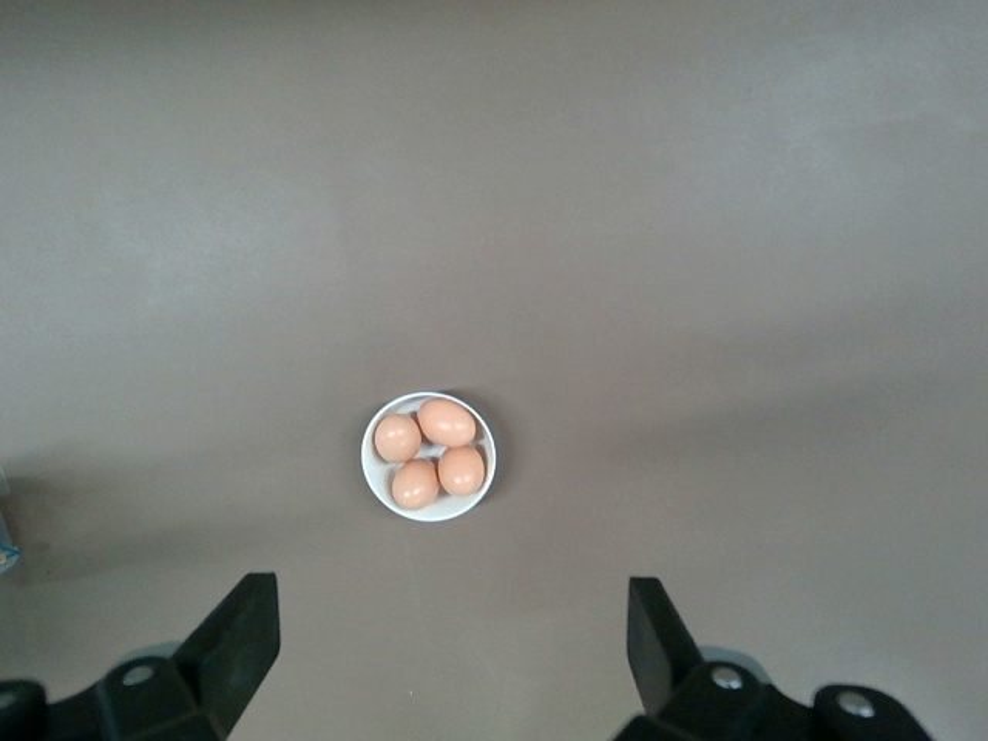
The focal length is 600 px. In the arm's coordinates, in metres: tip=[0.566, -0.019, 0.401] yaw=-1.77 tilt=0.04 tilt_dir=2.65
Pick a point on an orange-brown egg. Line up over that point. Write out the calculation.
Orange-brown egg: at (460, 463)
Spot straight below the gripper: (487, 369)
Gap right in the picture ≈ -0.022 m
Gap up in the picture ≈ -0.072 m
Picture right, in the arm's axes = (cos(yaw), sin(yaw)) = (cos(-1.77), sin(-1.77)) = (-0.198, -0.980)
Picture up, in the arm's axes = (-sin(yaw), cos(yaw)) = (0.980, -0.198)
Move = gap right * picture right + gap up * picture up = -0.022 * (-0.198, -0.980) + (-0.072) * (0.980, -0.198) = (-0.066, 0.036) m
Goal = tip + move = (0.566, -0.019) + (-0.066, 0.036) = (0.500, 0.017) m
Length of the move = sqrt((-0.066)^2 + 0.036^2) = 0.075 m
Lined up already (within 0.02 m)? 0.075 >= 0.02, so no
